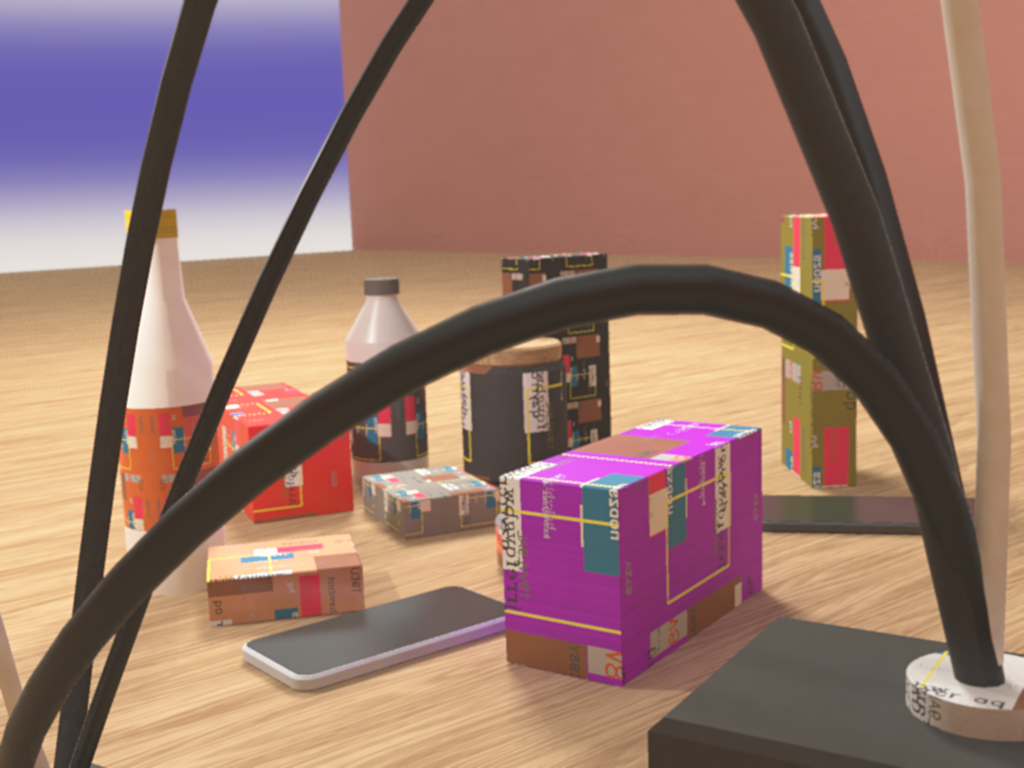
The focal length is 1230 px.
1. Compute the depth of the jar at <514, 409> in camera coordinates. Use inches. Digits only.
38.5
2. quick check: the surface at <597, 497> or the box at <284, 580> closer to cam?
surface at <597, 497>
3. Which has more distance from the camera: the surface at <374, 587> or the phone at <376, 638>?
surface at <374, 587>
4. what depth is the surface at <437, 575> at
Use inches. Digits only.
30.2
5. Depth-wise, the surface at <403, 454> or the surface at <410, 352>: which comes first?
surface at <410, 352>
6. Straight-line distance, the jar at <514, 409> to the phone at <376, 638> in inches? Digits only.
14.4
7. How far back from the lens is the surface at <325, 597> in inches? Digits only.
27.5
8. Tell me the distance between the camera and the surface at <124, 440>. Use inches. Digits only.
29.1
